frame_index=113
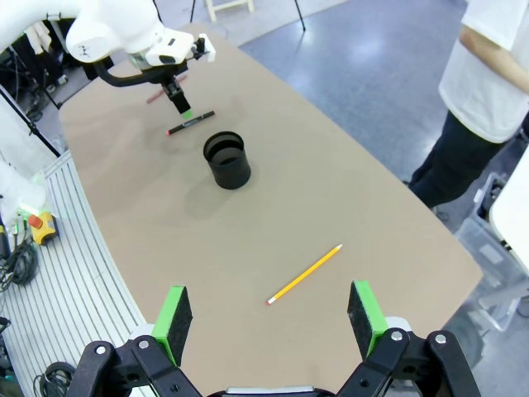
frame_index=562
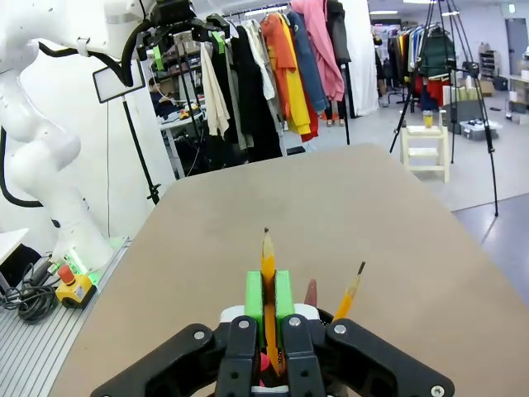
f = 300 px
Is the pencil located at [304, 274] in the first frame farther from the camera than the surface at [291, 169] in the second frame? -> No.
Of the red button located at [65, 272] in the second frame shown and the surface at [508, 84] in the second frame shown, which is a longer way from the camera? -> surface at [508, 84] in the second frame shown
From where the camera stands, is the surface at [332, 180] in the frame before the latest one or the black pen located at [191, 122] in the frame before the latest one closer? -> surface at [332, 180] in the frame before the latest one
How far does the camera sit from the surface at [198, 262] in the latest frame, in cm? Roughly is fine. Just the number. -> 47
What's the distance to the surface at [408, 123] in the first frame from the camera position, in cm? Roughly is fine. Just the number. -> 180
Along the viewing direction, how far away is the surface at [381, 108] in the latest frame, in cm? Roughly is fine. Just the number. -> 466
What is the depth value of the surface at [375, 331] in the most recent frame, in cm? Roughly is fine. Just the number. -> 29
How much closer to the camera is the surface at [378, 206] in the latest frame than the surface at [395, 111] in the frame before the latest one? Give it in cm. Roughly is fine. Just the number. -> 134
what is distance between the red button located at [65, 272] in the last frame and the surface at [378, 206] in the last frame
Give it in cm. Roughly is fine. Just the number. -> 71
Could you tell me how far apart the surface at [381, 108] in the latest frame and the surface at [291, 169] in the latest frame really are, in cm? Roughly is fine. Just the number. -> 464
